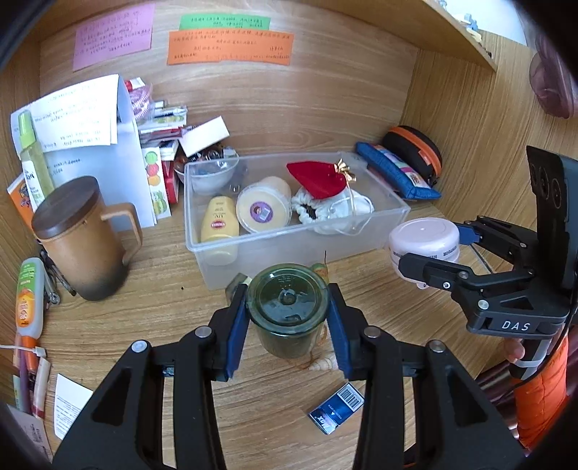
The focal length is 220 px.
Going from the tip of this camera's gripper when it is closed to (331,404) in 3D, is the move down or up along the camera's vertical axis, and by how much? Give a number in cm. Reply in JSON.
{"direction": "down", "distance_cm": 10.9}

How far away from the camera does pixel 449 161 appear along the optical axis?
36.9 centimetres

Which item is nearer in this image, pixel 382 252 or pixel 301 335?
pixel 301 335

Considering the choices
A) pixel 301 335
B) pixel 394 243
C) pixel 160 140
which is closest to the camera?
pixel 301 335

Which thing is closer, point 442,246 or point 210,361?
point 210,361

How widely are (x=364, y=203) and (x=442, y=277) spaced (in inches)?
8.10

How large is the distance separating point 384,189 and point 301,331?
0.255 metres

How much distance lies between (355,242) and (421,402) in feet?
0.735

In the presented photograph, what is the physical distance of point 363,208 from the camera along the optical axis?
30.5cm

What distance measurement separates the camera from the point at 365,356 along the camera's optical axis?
69 mm

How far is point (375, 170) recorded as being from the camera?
45.2 cm

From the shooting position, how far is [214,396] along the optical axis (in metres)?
0.144

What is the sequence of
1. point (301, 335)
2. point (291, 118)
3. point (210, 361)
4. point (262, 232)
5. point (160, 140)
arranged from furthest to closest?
point (291, 118)
point (160, 140)
point (262, 232)
point (301, 335)
point (210, 361)

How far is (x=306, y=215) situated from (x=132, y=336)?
260mm

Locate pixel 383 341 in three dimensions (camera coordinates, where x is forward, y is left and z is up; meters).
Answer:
(0.070, -0.035, -0.040)

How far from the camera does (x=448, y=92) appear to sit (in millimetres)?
311

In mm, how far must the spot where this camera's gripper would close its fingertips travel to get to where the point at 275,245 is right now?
81

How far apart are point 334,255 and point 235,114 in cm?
29.2

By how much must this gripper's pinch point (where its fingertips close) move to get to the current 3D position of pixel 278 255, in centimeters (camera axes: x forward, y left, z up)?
(9.2, 1.0, 1.3)

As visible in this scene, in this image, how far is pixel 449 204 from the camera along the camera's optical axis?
1.301ft

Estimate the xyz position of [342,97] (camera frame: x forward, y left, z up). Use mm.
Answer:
(389, -111, 284)

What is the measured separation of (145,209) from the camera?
0.261 metres

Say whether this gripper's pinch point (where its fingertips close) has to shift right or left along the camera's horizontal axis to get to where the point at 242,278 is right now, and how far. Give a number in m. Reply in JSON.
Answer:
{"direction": "left", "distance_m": 0.043}

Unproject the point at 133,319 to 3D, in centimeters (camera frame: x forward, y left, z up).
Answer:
(17.7, 16.2, -8.9)

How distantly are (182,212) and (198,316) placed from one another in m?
0.176

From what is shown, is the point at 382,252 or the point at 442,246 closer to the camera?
the point at 442,246

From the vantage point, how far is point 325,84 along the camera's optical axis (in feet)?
1.176
